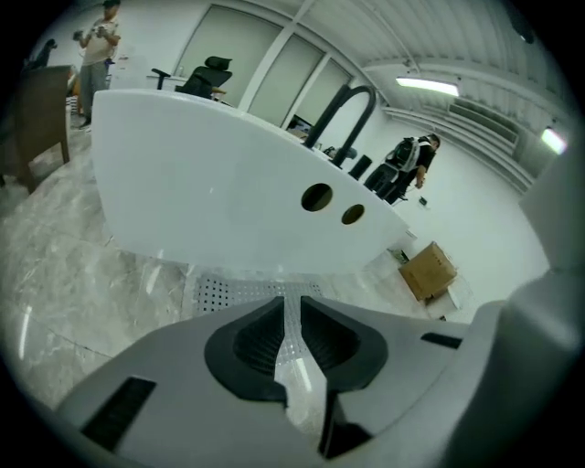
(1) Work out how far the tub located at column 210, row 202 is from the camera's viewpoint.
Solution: 336 millimetres.
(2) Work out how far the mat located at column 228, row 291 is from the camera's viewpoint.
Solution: 506 millimetres.
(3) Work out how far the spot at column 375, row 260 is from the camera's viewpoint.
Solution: 1452 millimetres.
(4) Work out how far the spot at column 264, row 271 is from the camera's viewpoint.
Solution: 659 millimetres.
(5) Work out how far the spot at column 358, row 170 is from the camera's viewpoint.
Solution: 401 millimetres.
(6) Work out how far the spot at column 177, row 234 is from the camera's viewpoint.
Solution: 375 millimetres.
